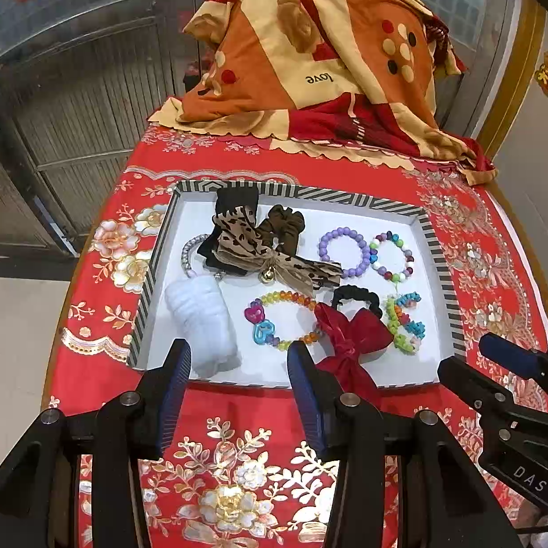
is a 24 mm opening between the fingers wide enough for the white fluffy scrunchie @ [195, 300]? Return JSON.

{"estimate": false}

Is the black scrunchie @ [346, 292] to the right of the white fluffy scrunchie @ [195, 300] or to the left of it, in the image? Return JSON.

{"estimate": "right"}

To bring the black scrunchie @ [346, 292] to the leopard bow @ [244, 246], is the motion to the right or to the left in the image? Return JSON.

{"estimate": "left"}

